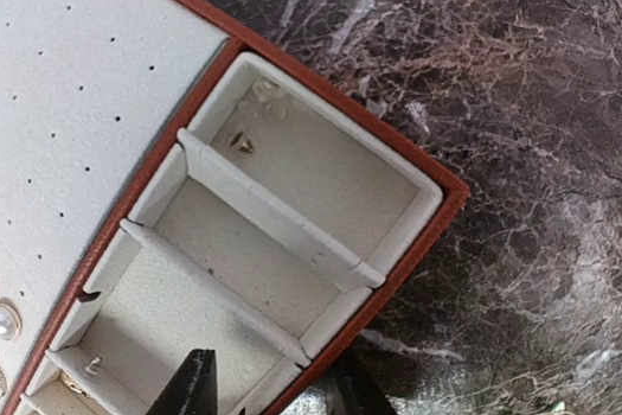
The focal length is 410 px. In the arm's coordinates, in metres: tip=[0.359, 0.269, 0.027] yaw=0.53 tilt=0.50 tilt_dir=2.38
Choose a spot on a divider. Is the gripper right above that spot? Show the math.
Divider: pixel (250, 198)
Spot straight below the gripper: (271, 367)
Error right in the picture ≈ -0.003 m
Error up in the picture ≈ 0.044 m
Picture right, in the arm's axes = (cos(yaw), sin(yaw)) = (cos(0.53), sin(0.53)) = (0.863, 0.506)
Picture up, in the arm's axes = (-sin(yaw), cos(yaw)) = (-0.506, 0.863)
Move = error right × picture right + error up × picture up = -0.003 × (0.863, 0.506) + 0.044 × (-0.506, 0.863) = (-0.025, 0.036) m
Target = tip + move = (0.359, 0.269) + (-0.025, 0.036) = (0.334, 0.305) m
Length of the move = √((-0.025)² + 0.036²) = 0.044 m
Lined up (within 0.02 m)? 0.044 ≥ 0.02, so no
